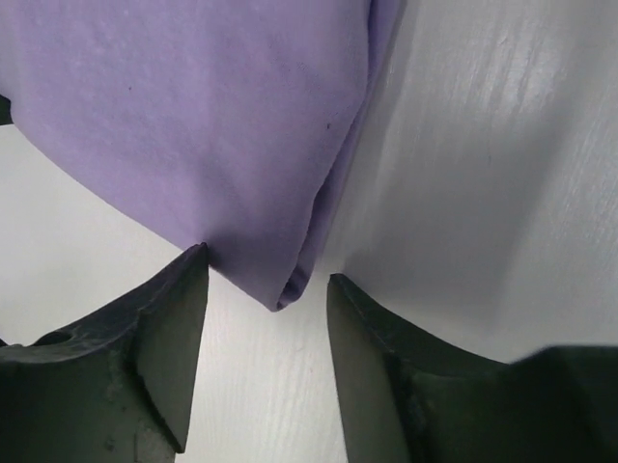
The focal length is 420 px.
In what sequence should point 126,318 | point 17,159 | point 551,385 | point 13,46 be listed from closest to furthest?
point 551,385 → point 126,318 → point 13,46 → point 17,159

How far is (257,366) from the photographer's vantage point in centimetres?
19.0

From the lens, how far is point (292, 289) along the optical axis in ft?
0.49

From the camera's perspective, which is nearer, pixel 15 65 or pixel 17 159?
pixel 15 65

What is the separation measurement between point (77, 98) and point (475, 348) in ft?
0.58

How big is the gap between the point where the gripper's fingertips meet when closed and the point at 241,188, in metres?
0.03

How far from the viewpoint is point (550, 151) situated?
4.22 inches

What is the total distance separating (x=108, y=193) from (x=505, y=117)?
0.508ft

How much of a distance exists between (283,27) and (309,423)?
0.16m

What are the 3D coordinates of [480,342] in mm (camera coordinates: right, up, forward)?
(52, -34, 133)

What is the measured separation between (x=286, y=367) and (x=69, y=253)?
0.16 meters

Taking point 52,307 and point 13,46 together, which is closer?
point 13,46

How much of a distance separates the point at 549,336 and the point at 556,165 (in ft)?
0.16

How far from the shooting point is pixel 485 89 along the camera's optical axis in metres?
0.11

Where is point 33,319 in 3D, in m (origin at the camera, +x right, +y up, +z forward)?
(-0.219, -0.070, 0.311)

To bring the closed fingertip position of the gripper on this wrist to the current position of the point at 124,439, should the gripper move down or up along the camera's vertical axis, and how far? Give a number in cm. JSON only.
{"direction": "down", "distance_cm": 1.8}

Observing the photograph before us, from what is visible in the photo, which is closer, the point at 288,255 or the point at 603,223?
the point at 603,223

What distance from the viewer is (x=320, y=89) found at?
0.376 ft

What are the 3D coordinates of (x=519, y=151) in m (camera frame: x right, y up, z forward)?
(0.053, 0.020, 0.110)

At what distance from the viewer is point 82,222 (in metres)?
0.23

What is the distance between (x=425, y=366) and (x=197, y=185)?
0.356ft

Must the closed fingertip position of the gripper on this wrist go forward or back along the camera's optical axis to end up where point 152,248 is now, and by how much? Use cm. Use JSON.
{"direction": "forward", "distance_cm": 5.1}

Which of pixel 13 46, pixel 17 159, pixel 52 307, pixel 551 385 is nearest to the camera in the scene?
pixel 551 385

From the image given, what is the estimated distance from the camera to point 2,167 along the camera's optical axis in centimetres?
25.2

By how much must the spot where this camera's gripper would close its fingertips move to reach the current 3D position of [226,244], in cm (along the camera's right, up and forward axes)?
(-1.4, 1.3, 0.5)

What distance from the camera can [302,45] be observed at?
0.11 m

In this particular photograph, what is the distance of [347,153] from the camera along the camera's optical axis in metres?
0.13
